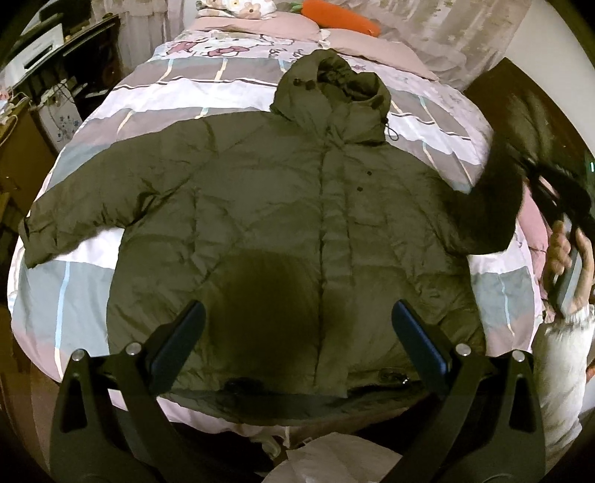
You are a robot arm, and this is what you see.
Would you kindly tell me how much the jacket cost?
I can't tell the jacket's price from a photo.

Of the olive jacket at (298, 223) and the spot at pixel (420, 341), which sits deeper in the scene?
The olive jacket at (298, 223) is farther.

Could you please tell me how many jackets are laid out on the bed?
Just one.

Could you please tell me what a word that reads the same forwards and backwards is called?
It is called a palindrome.

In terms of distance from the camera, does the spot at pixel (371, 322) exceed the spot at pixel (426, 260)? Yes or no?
no

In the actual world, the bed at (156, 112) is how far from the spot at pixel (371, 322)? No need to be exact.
~0.60 m

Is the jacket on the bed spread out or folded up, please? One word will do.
Spread

